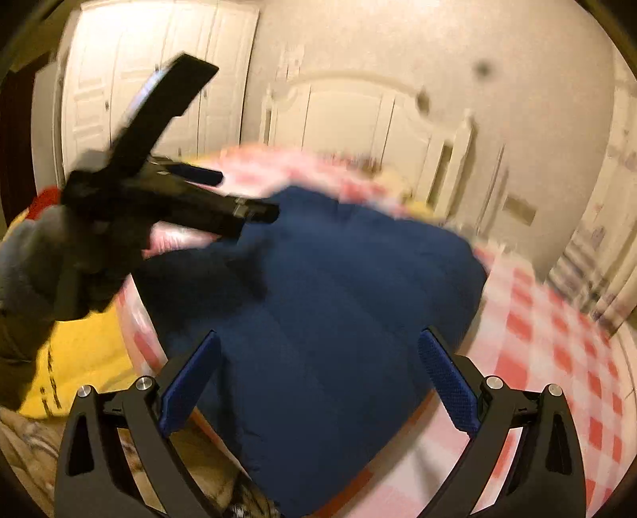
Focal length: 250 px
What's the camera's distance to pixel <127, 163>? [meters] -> Looks like 0.096 m.
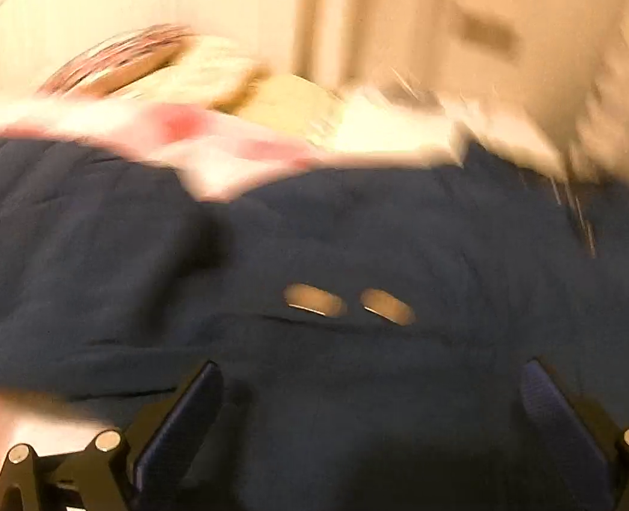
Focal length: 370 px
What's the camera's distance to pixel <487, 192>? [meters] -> Looks like 0.242 m.
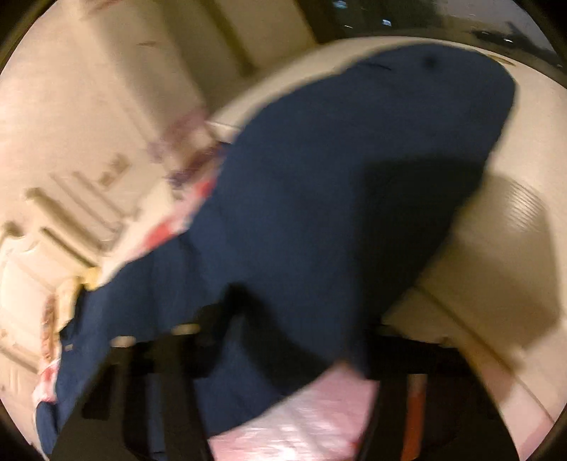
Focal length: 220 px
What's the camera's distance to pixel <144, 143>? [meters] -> Looks like 0.260 m.
